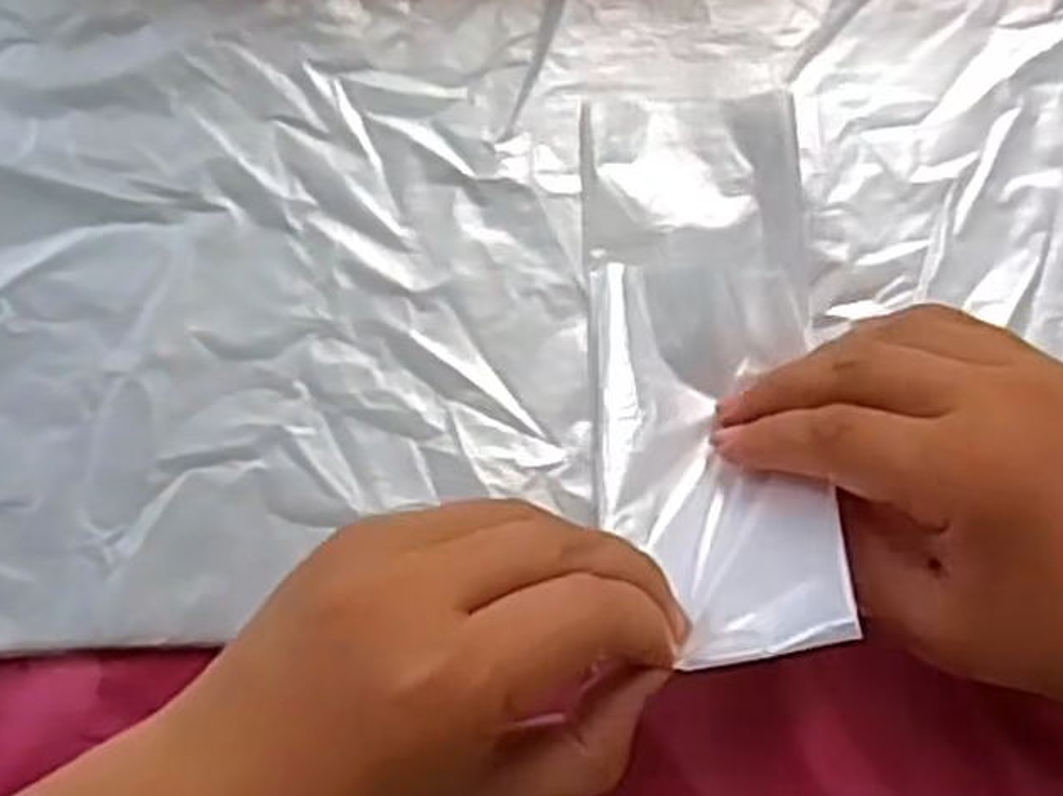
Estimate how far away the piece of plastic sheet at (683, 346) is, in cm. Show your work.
Opposite edges: (668, 101), (741, 664)
Real span ≈ 14.9 cm
Apparent span = √((741 - 668)² + (664 - 101)²) = 568 px
Focal length ≈ 1220 px
Depth = focal length · real span / apparent span = 1220 · 14.9 / 568 = 32.0 cm
